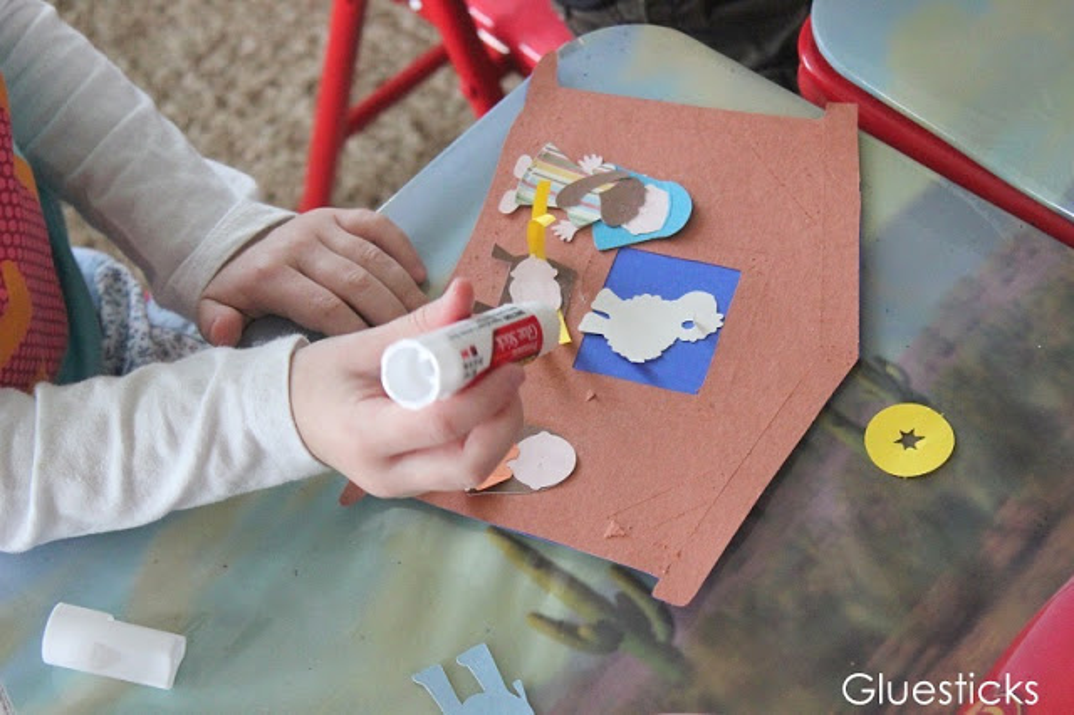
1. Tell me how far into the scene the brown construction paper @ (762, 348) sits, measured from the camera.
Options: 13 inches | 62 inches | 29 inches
29 inches
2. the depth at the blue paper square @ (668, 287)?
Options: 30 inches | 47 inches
30 inches
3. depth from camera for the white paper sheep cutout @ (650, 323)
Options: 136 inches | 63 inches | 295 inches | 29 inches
29 inches
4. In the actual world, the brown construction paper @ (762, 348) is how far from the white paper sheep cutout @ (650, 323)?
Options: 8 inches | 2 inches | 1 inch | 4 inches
2 inches
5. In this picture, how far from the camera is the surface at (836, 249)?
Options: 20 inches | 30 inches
30 inches
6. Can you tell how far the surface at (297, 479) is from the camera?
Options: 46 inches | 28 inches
28 inches
